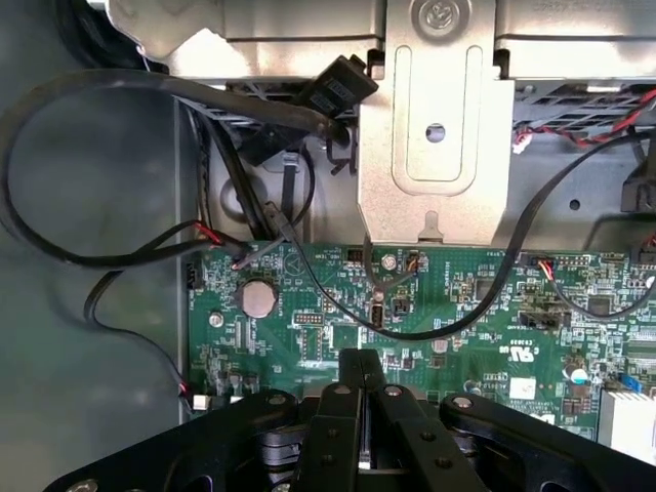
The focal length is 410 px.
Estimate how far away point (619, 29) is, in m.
0.124
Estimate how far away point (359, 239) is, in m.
0.231
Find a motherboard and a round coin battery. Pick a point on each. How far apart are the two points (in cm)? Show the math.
Motherboard: pixel (470, 308), depth ≈ 21.6 cm
Round coin battery: pixel (256, 299), depth ≈ 22.0 cm
Gap across the image ≈ 11.5 cm
Depth gap = 22.0 − 21.6 = 0.4 cm
Distance = √(gap across the image² + depth gap²) = √(11.5² + 0.4²) = 11.5 cm
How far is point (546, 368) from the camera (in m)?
0.216
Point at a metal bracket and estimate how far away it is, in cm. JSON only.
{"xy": [437, 134], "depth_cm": 12.9}
